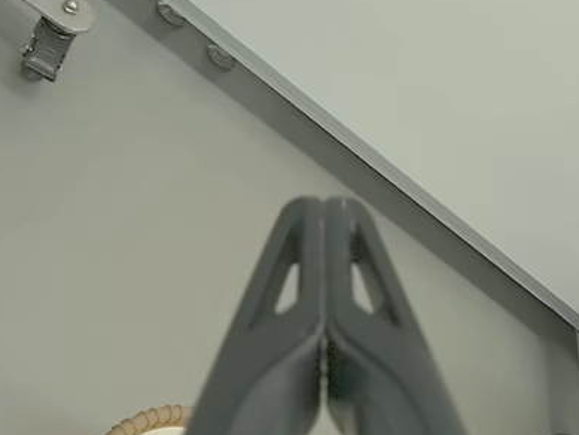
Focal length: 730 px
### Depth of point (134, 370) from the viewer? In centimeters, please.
58.3

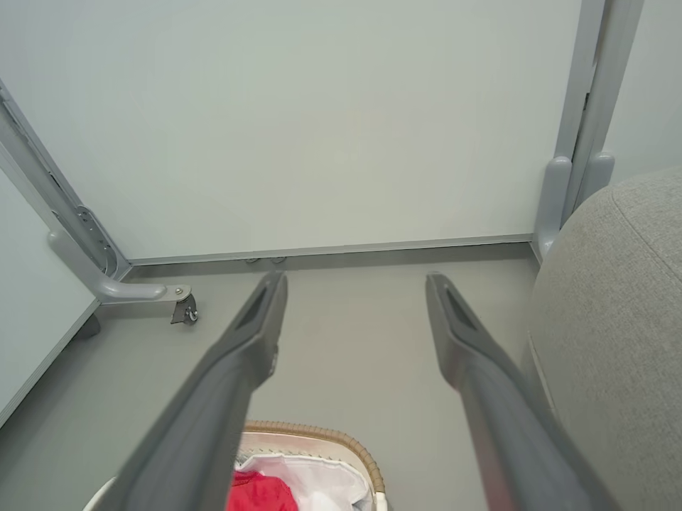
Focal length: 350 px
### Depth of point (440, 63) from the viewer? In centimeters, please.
51.0

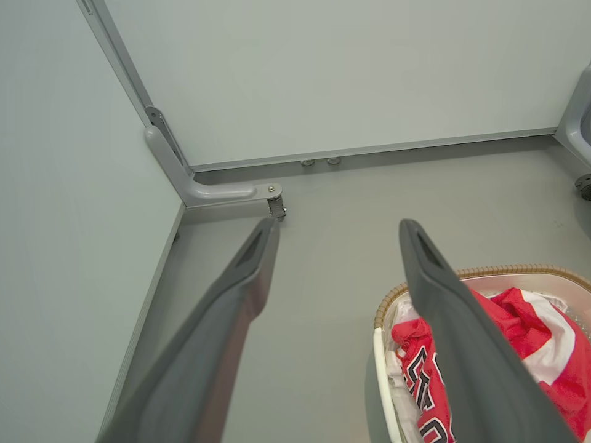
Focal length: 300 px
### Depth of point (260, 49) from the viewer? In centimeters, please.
56.1

